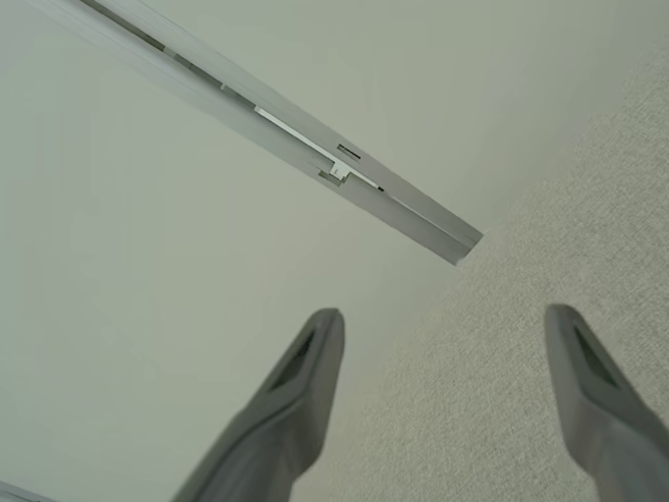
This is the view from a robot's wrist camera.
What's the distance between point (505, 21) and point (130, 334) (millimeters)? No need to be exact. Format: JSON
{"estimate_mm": 787}
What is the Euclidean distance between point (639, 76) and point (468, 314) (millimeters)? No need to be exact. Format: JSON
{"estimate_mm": 220}
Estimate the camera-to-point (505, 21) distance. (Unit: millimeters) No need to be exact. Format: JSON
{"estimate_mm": 629}
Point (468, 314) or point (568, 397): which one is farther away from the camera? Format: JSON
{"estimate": "point (468, 314)"}
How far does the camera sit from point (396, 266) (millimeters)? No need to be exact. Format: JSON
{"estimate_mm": 824}
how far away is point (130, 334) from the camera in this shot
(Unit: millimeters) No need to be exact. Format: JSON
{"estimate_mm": 949}
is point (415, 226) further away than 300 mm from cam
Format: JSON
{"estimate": true}
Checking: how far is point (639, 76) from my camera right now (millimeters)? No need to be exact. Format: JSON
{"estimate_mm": 350}
